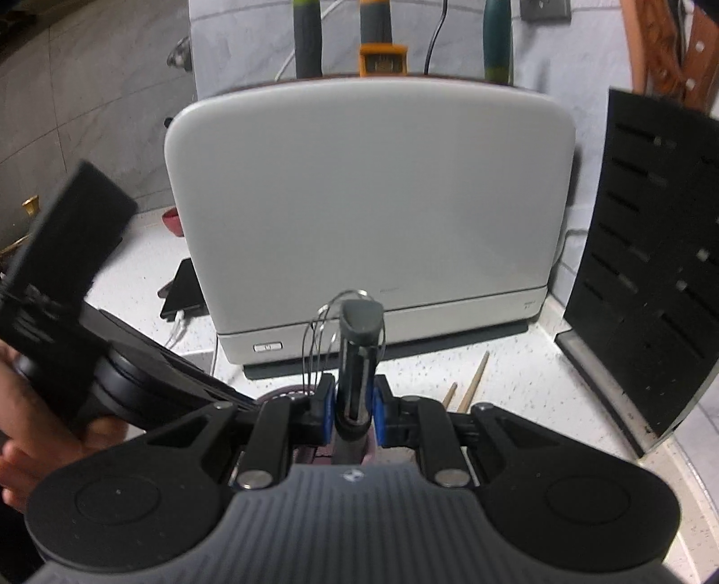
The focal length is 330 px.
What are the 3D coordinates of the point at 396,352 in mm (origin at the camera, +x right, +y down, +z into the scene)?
(47, 55, 371)

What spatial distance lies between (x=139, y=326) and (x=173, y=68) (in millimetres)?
669

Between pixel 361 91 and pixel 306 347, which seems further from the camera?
pixel 306 347

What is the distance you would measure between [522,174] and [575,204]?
9.1 centimetres

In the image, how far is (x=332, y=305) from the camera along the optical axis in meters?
0.318

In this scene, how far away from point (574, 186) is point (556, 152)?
0.061m

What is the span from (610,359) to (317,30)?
1.249 feet

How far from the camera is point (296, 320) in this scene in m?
0.321

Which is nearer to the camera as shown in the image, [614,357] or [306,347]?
[614,357]

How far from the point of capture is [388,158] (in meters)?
0.245

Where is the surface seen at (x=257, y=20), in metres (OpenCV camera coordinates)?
(-0.107, -0.313, 0.264)

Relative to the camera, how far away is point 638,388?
192 mm

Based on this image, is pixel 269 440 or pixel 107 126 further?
pixel 107 126

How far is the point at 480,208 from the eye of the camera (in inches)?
11.23

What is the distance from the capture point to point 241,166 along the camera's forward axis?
0.230 metres

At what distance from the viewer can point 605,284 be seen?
0.226 meters

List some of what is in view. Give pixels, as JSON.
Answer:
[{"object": "dark grey peeler", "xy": [357, 360]}]

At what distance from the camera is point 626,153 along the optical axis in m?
0.170
